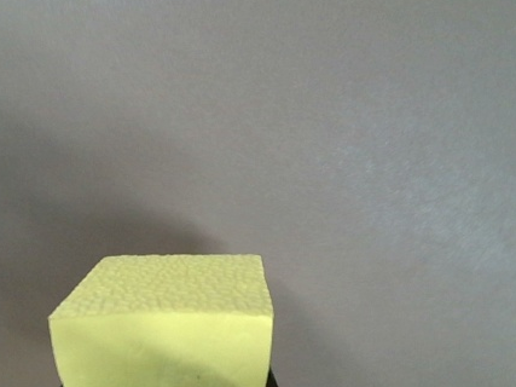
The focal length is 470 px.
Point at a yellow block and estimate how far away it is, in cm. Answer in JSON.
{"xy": [162, 338], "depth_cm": 11.5}
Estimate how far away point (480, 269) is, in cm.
21.2
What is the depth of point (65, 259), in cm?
22.3
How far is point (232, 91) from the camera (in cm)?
21.2
